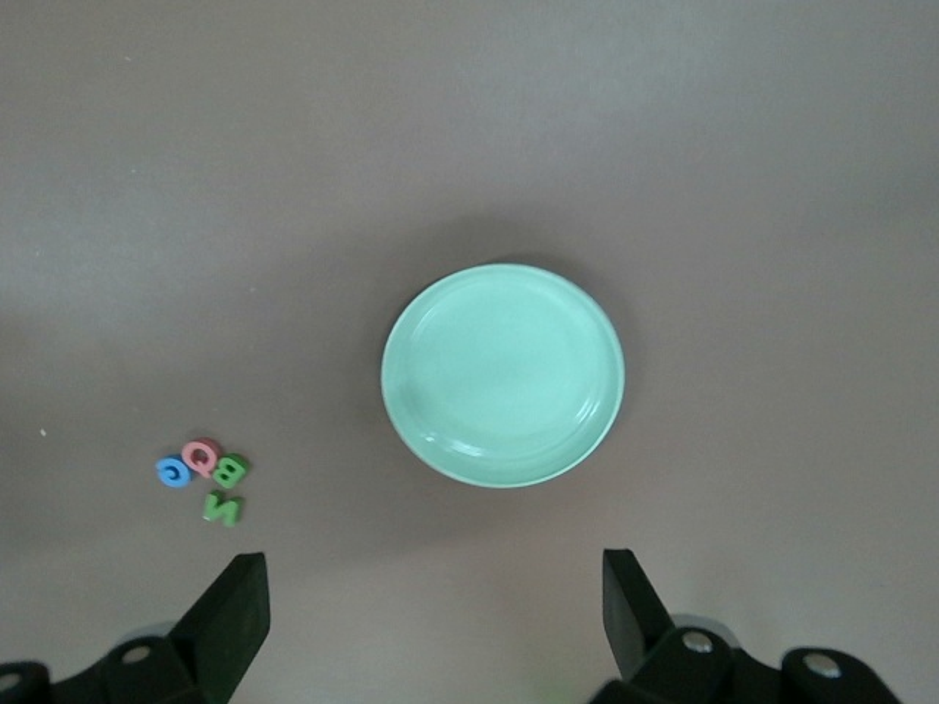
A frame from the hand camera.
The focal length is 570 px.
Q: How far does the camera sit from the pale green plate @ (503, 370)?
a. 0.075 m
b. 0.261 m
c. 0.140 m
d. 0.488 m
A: d.
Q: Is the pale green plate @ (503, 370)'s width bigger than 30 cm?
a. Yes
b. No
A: b.
